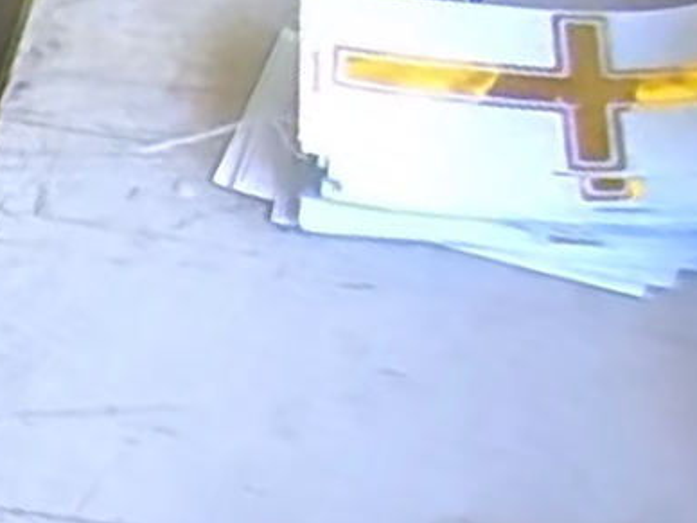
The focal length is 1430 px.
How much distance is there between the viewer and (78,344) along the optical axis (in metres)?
0.319

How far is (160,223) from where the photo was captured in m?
0.345

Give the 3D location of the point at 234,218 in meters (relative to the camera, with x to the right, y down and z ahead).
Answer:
(-0.028, -0.010, 0.347)

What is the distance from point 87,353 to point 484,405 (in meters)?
0.090

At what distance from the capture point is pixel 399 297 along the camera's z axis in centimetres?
33.6

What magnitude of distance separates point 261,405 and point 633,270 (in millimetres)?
96

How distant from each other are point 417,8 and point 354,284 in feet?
0.257

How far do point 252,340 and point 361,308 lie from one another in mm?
27

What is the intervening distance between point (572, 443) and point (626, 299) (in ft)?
0.140

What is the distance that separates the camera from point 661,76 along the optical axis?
0.367 meters

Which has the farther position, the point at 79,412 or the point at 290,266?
the point at 290,266

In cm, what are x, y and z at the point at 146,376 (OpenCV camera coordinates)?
(-4.5, 2.5, 31.6)

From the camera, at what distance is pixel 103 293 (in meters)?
0.329

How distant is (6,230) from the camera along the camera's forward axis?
0.340 metres

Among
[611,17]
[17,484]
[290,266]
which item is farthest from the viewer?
[611,17]

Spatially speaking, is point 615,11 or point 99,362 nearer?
point 99,362

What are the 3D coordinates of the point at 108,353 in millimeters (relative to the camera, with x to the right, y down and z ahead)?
(-54, 20, 318)

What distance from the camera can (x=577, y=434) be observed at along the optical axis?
1.047 feet

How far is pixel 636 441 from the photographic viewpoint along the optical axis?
317 millimetres

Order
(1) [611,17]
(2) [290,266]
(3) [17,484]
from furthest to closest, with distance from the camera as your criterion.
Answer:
(1) [611,17], (2) [290,266], (3) [17,484]

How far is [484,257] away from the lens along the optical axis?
13.56 inches

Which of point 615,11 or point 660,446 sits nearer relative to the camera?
point 660,446

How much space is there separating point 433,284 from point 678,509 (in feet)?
0.247
